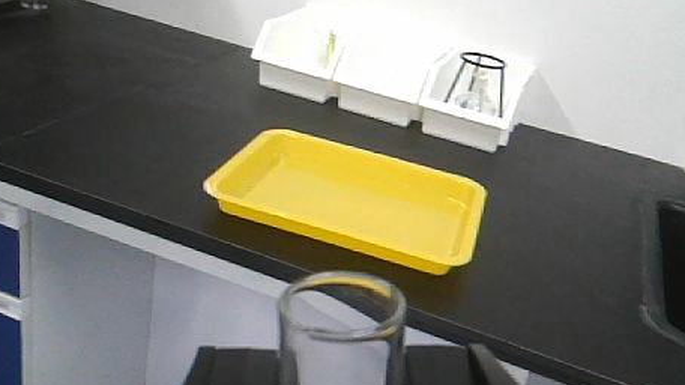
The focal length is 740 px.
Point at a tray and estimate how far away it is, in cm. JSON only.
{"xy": [383, 206], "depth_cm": 100.9}
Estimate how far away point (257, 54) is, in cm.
133.1
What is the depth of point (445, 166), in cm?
117.8
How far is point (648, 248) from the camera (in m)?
1.025
